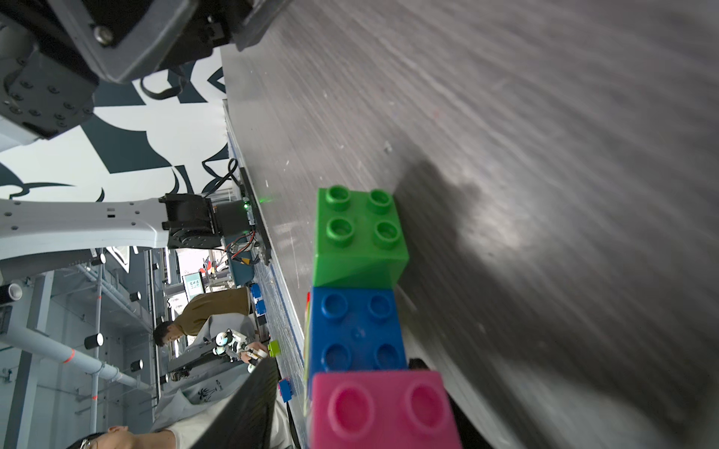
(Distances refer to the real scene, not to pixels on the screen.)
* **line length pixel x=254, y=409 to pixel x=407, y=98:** 0.10 m
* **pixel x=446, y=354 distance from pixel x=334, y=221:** 0.07 m
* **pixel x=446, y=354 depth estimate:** 0.10 m
